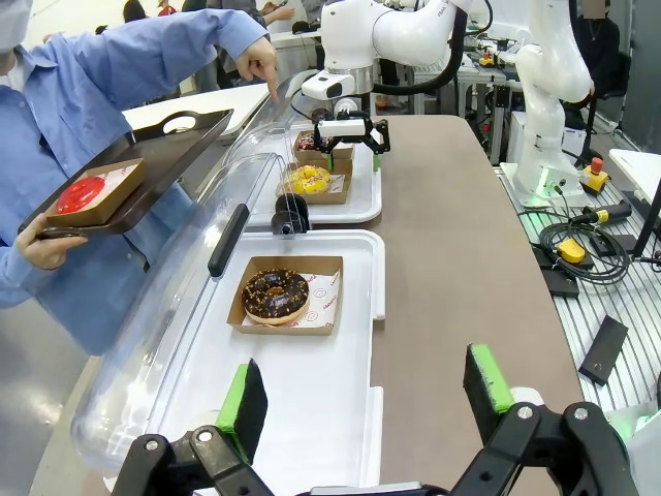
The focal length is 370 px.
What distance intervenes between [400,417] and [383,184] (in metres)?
0.488

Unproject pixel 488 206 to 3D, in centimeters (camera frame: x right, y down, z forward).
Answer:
(30.1, -8.8, 66.3)

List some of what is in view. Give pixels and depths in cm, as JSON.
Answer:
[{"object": "chocolate donut", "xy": [276, 296], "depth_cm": 49.8}]

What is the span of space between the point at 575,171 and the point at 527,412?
1.031 m

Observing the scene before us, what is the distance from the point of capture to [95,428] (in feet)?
0.772

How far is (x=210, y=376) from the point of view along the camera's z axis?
1.452ft

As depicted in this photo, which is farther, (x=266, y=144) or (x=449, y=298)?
(x=266, y=144)

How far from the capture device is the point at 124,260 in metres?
0.576

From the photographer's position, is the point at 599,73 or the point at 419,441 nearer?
the point at 419,441

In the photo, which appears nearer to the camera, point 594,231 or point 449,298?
point 449,298

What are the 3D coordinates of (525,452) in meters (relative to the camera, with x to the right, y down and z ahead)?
(0.049, 0.050, 0.076)

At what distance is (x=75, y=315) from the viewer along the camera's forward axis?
1.701 ft

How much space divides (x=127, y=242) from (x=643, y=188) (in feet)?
4.124

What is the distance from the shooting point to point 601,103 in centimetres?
312.3

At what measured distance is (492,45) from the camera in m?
2.306

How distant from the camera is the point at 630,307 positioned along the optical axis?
0.600m

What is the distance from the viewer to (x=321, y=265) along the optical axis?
551mm

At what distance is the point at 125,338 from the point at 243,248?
1.037 feet
